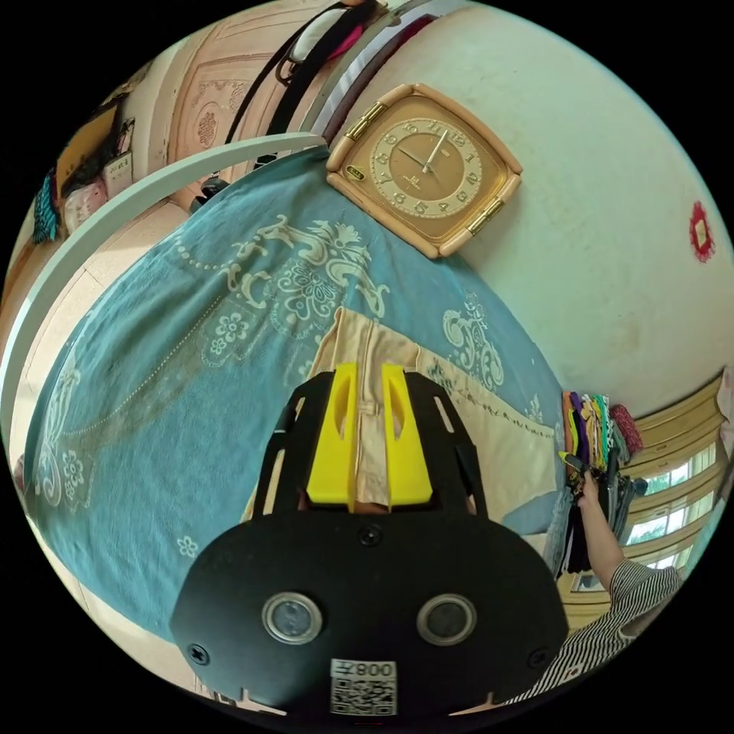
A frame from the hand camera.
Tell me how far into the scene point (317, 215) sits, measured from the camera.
Approximately 321 mm
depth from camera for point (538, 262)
Approximately 488 mm
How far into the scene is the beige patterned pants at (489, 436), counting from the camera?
Approximately 373 mm
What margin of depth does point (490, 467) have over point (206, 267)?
Approximately 152 mm
